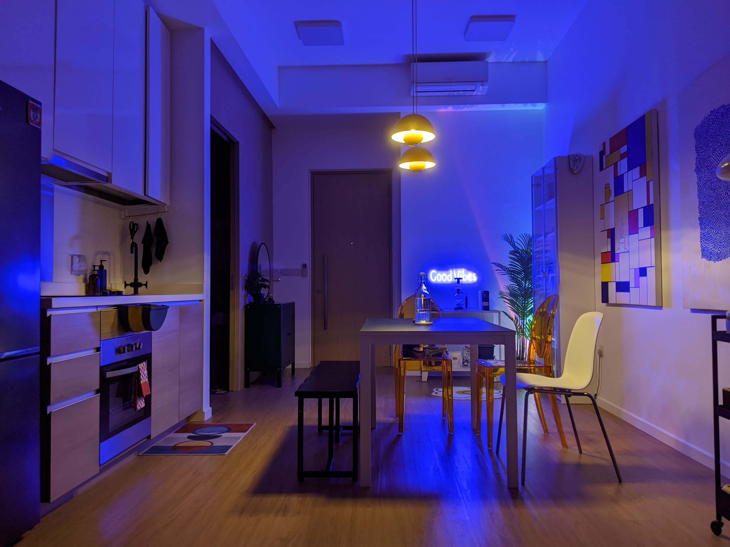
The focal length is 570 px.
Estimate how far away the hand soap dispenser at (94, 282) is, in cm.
340.5
